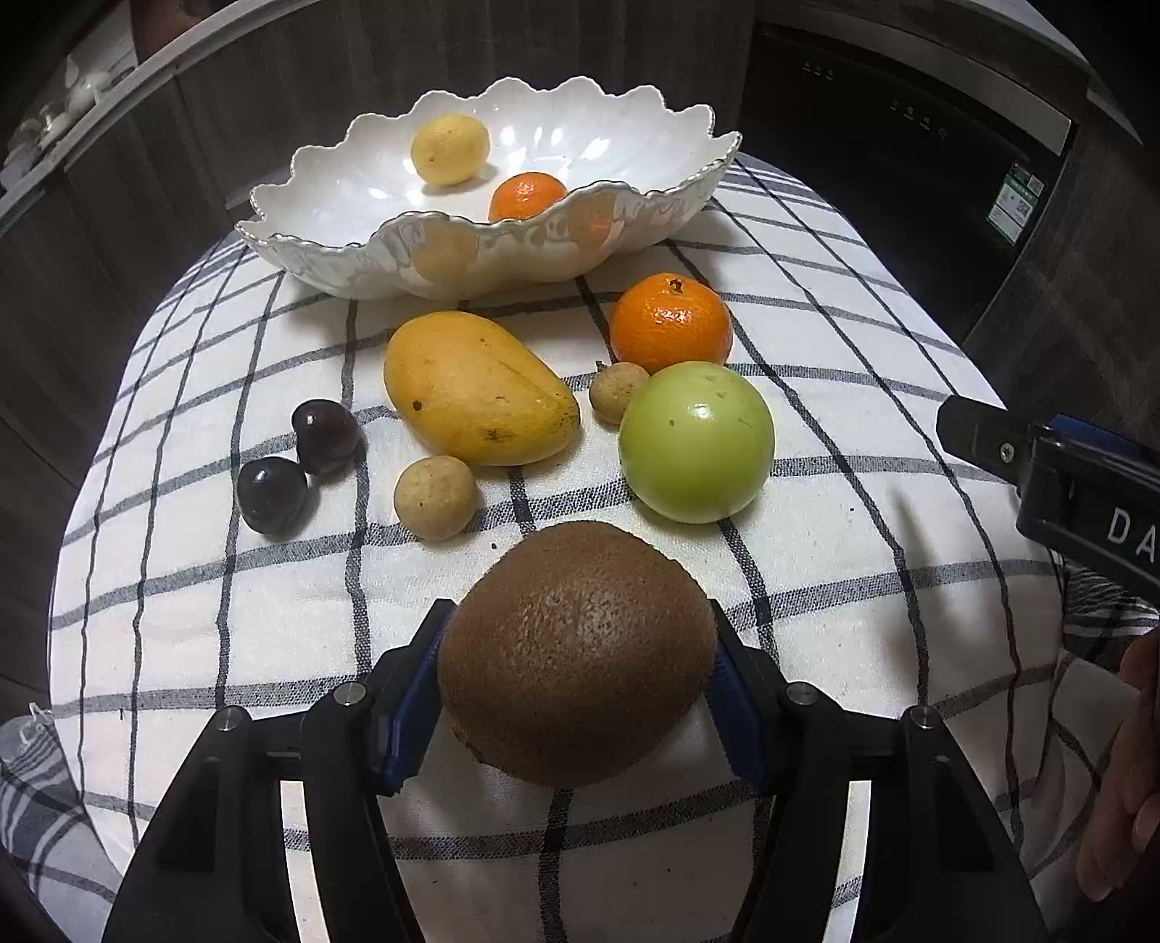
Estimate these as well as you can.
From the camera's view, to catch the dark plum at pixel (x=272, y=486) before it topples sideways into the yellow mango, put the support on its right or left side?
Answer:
Right
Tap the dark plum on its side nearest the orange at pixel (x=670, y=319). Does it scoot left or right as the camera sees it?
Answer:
Left
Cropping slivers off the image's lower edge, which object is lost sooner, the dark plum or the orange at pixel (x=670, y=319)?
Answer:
The dark plum
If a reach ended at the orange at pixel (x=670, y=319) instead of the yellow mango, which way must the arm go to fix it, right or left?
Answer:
Left
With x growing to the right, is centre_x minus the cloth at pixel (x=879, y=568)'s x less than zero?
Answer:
Yes
